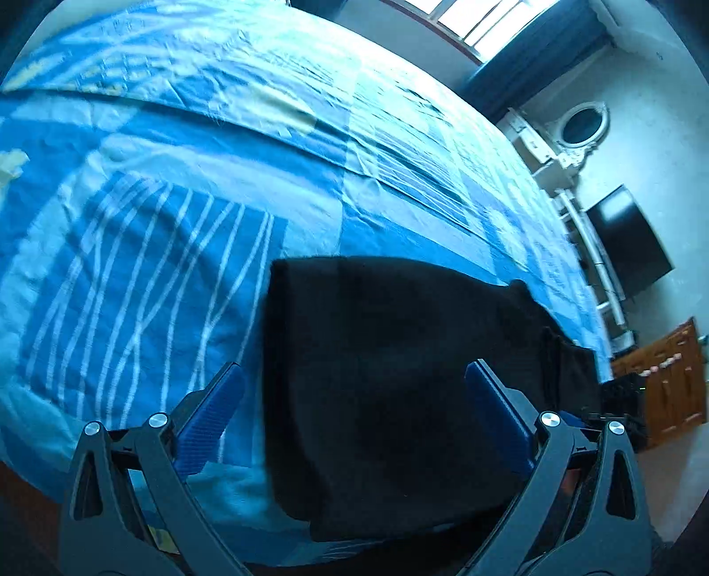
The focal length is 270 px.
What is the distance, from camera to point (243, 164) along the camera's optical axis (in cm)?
19.3

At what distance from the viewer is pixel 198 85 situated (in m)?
0.211

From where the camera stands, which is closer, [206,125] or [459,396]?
[459,396]

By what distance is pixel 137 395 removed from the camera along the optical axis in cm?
9.3

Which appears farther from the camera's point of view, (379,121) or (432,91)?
(432,91)

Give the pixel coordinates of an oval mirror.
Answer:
(581, 129)

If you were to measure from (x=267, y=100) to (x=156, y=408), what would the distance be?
0.320m

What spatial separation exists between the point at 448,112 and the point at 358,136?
0.628 metres

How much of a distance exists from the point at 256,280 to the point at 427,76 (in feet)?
4.715

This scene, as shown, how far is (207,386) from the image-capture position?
0.273 ft

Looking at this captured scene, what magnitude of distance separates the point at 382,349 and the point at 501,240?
34.8cm

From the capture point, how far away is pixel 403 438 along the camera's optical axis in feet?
0.453

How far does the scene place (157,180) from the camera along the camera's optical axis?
14.5 cm

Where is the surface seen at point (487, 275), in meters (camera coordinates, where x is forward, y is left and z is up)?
(0.310, -0.164, 0.015)

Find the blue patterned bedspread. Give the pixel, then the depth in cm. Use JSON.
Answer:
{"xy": [177, 199], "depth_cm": 14.8}

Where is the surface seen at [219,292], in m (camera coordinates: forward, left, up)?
(0.140, 0.076, -0.003)

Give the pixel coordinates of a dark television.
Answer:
(629, 247)

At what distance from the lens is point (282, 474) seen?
0.346 ft

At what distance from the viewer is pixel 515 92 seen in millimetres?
2093

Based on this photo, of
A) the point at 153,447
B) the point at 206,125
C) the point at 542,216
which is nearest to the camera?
the point at 153,447

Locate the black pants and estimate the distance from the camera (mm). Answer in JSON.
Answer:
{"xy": [399, 377], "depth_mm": 150}
